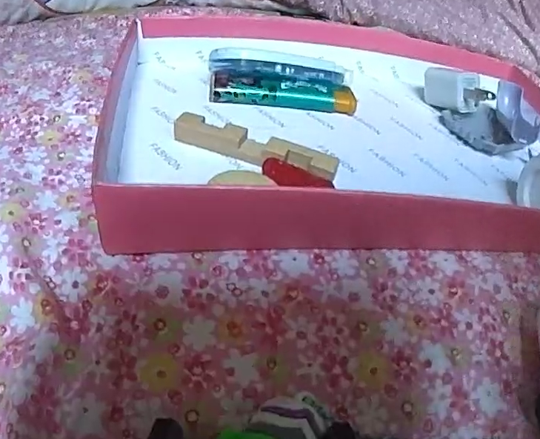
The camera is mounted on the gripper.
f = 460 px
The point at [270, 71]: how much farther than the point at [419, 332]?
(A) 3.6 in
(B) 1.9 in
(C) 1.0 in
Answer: (A) 3.6 in
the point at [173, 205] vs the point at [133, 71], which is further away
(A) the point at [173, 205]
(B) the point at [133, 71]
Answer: (B) the point at [133, 71]
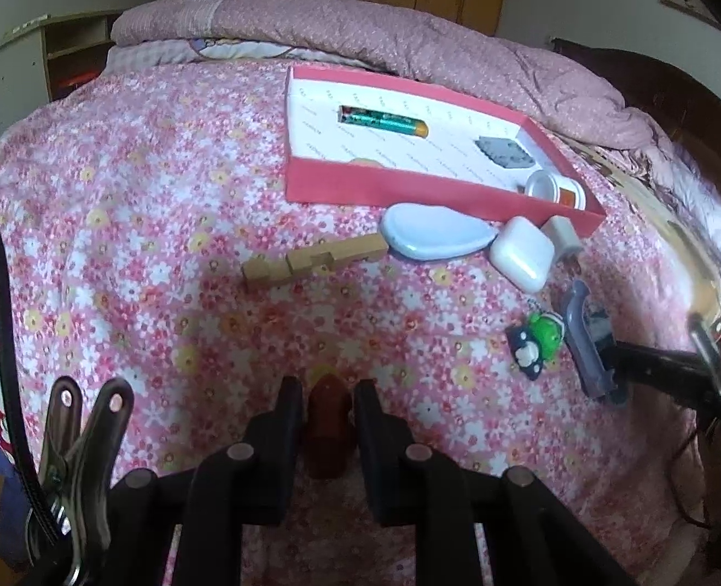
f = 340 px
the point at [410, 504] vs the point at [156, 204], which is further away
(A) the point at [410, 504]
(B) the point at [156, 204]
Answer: (B) the point at [156, 204]
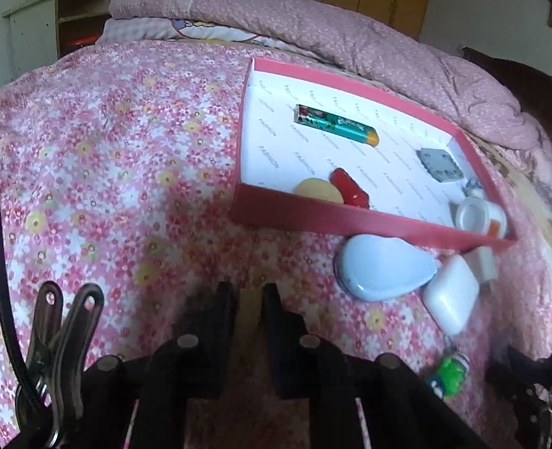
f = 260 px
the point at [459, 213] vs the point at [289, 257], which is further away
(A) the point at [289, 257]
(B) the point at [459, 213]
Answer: (B) the point at [459, 213]
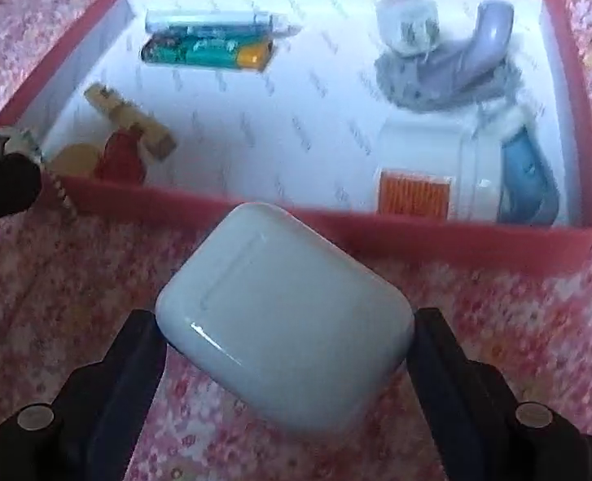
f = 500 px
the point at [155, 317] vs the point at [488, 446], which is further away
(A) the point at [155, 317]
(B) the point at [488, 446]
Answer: (A) the point at [155, 317]
